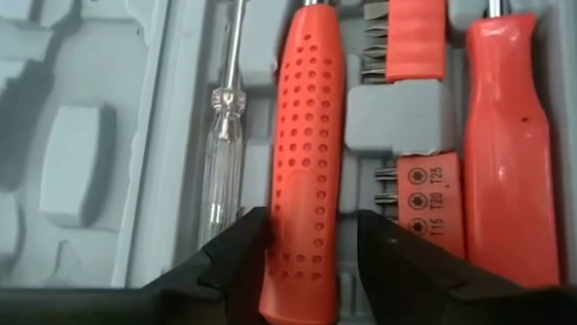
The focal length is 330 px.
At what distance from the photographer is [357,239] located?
9.9 centimetres

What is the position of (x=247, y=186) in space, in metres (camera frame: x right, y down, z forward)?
(-0.014, 0.008, 0.114)

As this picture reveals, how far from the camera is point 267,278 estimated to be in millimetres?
99

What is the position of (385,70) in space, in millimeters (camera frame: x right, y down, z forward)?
(31, -29, 107)

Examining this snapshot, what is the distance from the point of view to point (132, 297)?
0.03 meters

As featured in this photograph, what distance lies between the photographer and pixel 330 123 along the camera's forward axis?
10.5cm

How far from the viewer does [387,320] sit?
80 mm

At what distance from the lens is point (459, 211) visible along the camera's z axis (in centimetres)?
9.0

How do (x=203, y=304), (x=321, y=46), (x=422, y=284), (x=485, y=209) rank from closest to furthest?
(x=203, y=304) → (x=422, y=284) → (x=485, y=209) → (x=321, y=46)

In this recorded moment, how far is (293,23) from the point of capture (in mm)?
116

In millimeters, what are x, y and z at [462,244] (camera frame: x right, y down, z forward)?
(46, 22, 89)

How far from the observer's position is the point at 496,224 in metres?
0.09

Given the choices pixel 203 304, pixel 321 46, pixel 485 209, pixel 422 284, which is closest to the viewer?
pixel 203 304

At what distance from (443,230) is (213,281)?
0.06 metres

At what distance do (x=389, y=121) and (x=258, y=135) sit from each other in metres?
0.05

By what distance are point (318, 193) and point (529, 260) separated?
5.7 centimetres

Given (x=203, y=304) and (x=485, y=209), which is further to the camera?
(x=485, y=209)

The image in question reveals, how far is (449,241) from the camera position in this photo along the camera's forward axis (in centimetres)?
8.9

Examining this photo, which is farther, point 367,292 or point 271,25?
point 271,25

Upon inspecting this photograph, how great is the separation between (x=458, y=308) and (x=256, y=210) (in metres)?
0.06

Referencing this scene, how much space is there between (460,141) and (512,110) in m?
0.02

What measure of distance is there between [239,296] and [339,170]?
5.6cm

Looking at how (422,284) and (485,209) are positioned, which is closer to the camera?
(422,284)
